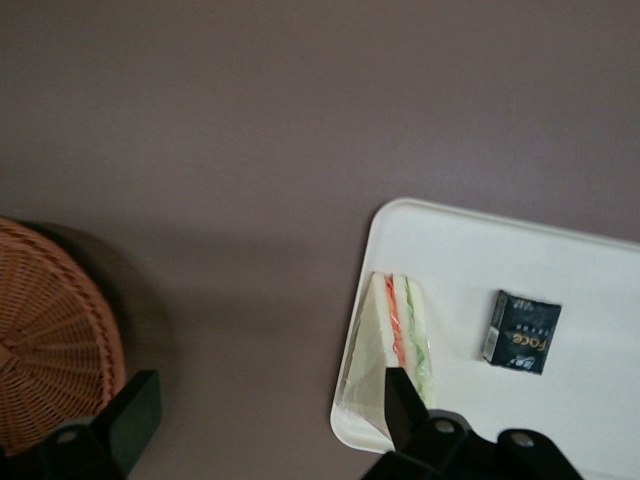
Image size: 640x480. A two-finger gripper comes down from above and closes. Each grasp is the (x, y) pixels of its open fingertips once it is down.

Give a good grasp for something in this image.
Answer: [[504, 369], [527, 285]]

